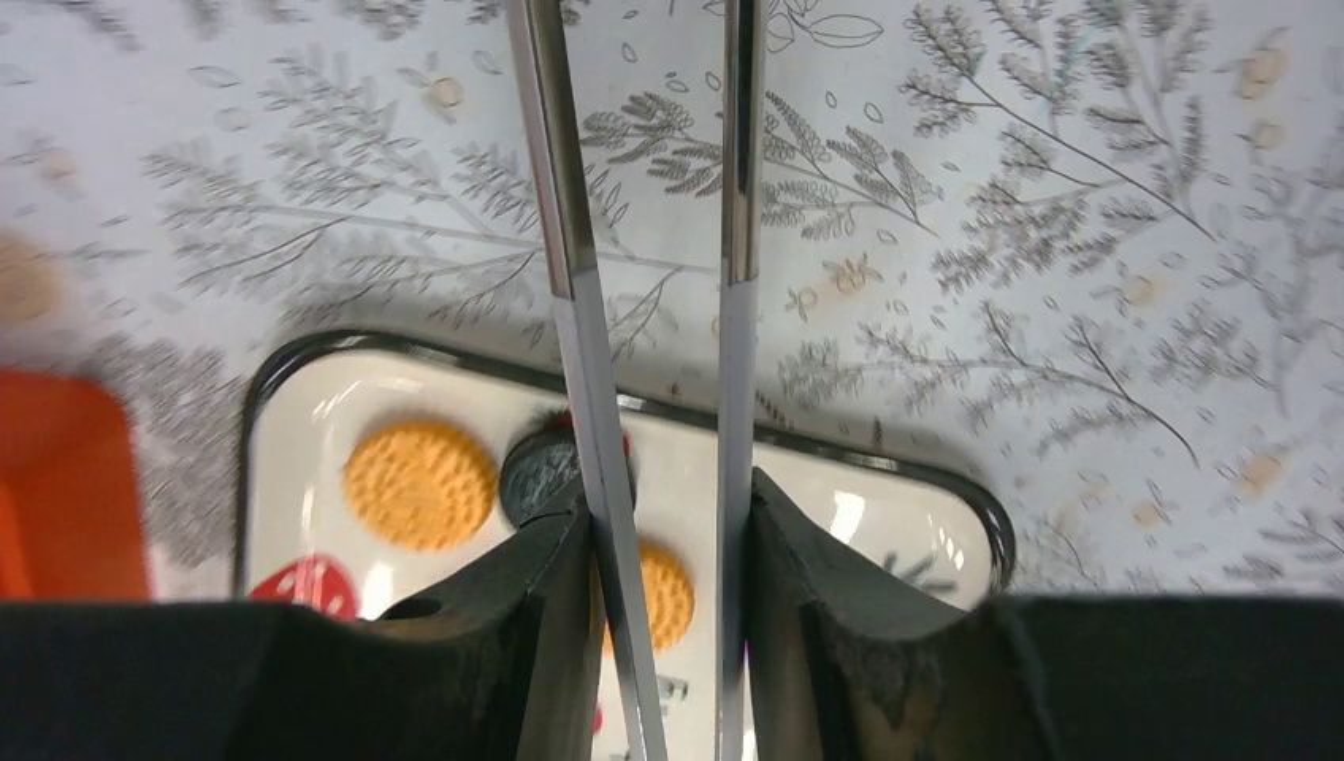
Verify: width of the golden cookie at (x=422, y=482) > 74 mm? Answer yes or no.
No.
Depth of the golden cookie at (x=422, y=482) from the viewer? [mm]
227
